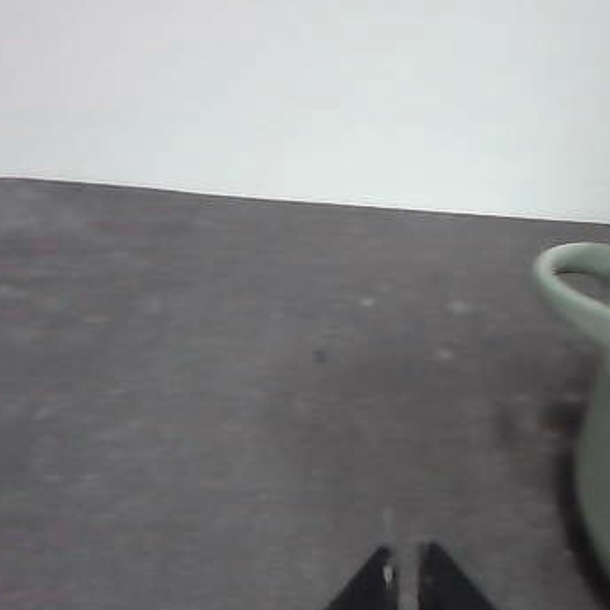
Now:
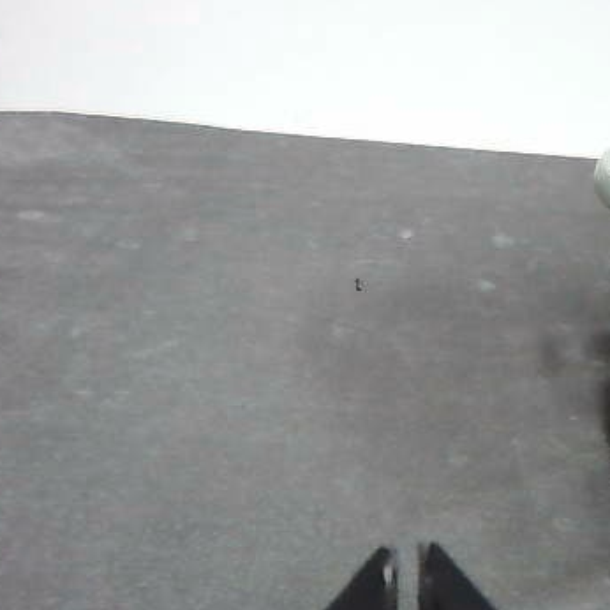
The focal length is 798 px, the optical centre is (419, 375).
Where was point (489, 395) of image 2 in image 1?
[446, 470]
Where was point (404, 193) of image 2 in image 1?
[365, 259]
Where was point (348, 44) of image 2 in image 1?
[309, 114]
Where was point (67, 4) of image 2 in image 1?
[34, 76]
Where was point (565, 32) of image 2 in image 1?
[517, 103]
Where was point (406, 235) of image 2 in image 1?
[366, 303]
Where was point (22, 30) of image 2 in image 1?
out of view
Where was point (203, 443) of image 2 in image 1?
[170, 528]
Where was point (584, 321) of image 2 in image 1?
[539, 391]
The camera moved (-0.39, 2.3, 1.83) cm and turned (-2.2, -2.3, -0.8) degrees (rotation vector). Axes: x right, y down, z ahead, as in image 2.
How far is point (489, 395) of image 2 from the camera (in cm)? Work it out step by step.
In image 1: (446, 470)
Lens distortion: small
Without the rotation = (446, 470) rotated by (2.2, 2.3, 0.8) degrees = (477, 440)
Disparity in y = 440 - 395 = 45 px
Pixels from centre = 440 - 375 = 65 px
Depth = (focal length * move down - pixels from centre * move ahead) / disparity = (798 * 2.3 - 65 * 1.83) / 45 = (1835.4 - 118.95) / 45 = 1716.45 / 45 = 38.1 cm
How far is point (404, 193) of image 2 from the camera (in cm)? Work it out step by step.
In image 1: (365, 259)
Lens distortion: small
Without the rotation = (365, 259) rotated by (2.2, 2.3, 0.8) degrees = (399, 227)
Disparity in y = 227 - 193 = 34 px
Pixels from centre = 227 - 375 = -148 px
Depth = (focal length * move down - pixels from centre * move ahead) / disparity = (798 * 2.3 - (-148) * 1.83) / 34 = (1835.4 - (-270.84)) / 34 = 2106.24 / 34 = 61.9 cm
